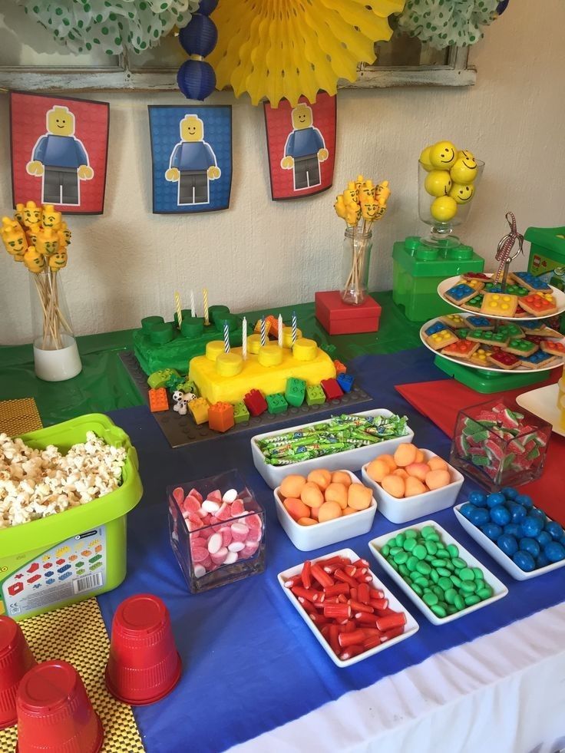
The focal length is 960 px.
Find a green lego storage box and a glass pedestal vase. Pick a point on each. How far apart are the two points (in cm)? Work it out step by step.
Green lego storage box: at (427, 275), depth ≈ 179.6 cm
Glass pedestal vase: at (52, 329), depth ≈ 156.2 cm
Gap across the image ≈ 65.5 cm
Depth gap = 179.6 - 156.2 = 23.4 cm
Total distance = √(gap across the image² + depth gap²) = √(65.5² + 23.4²) = 69.6 cm
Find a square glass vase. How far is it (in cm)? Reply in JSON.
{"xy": [205, 526], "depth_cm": 116.3}
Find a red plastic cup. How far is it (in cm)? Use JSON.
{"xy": [142, 652], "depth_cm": 104.7}
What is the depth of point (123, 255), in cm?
173.2
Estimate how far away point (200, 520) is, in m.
1.194
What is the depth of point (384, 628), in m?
1.115
